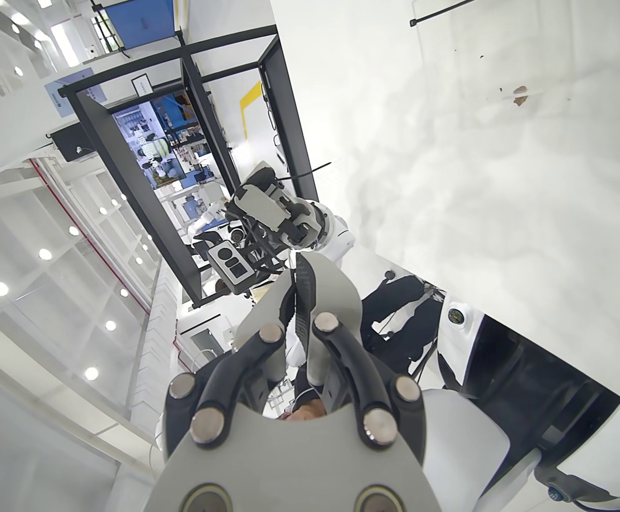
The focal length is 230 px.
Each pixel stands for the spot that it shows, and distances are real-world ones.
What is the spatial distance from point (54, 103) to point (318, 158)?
3.926 meters

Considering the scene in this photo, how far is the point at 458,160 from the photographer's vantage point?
0.236 m

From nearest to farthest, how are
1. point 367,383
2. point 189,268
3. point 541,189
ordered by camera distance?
point 367,383 → point 541,189 → point 189,268

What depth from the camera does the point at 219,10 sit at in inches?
74.74

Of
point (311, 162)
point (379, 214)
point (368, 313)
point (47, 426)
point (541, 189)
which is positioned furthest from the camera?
point (47, 426)

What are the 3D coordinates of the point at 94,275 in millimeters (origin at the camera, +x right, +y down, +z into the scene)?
(-3262, 314, 3669)

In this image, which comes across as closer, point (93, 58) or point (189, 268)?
point (189, 268)

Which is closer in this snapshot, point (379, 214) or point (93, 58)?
point (379, 214)

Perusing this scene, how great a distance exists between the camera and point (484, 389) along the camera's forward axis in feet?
1.957

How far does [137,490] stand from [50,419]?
55.85 inches

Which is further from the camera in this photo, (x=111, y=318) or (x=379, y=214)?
(x=111, y=318)

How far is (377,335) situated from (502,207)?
91.7 cm

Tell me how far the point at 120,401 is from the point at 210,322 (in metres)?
1.864

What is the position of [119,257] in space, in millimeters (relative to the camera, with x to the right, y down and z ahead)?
(-3134, 34, 4057)

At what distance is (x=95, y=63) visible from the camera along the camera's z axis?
2842mm

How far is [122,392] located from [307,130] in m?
4.143

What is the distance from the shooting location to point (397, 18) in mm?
217

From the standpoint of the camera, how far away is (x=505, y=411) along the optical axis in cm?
54.2

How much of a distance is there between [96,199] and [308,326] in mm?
5657

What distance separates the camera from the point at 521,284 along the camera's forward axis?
231mm

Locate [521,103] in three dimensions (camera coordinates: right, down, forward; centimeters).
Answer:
(17.9, -12.2, 16.4)

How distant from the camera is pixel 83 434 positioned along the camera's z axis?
2.332 metres

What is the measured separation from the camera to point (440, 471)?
0.328 meters
